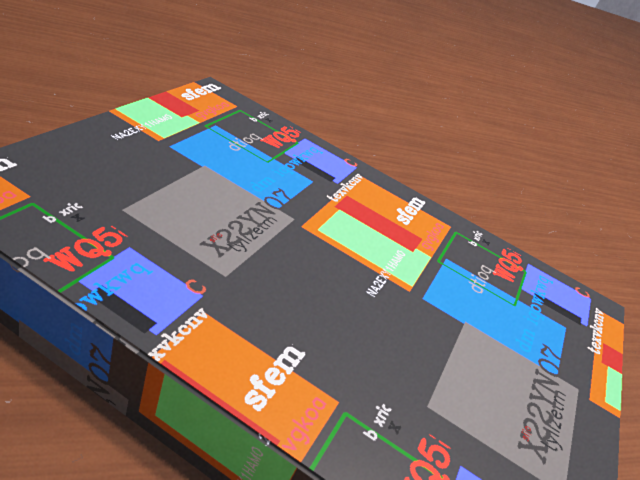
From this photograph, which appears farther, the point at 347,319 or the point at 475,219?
the point at 475,219

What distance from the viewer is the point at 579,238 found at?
305mm

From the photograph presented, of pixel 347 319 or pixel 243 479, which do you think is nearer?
pixel 243 479

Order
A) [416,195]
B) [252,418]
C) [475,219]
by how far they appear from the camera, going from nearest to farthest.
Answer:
[252,418]
[416,195]
[475,219]

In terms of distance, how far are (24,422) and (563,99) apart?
1.659 ft

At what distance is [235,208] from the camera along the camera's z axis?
0.183 meters

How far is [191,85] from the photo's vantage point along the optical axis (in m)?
0.240

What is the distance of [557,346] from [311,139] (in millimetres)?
126

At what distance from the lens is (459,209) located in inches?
11.32

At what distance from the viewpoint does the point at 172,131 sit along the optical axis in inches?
8.14

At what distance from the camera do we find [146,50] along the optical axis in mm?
315

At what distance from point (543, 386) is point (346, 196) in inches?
3.71

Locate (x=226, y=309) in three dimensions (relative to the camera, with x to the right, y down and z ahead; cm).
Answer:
(-2.5, 1.9, 14.8)

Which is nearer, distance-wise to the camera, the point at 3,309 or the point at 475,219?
the point at 3,309

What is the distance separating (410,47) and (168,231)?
37.9 centimetres

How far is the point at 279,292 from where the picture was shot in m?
0.159

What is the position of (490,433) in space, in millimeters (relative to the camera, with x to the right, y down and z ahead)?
(44, 50, 144)

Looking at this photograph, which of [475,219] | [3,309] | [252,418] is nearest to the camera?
[252,418]

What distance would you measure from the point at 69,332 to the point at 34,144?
0.230ft

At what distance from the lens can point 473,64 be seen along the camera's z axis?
503 millimetres

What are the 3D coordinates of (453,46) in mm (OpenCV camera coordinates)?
(128, -185, 528)

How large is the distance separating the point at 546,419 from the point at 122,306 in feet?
0.388

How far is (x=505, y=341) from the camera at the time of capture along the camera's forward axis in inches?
6.85
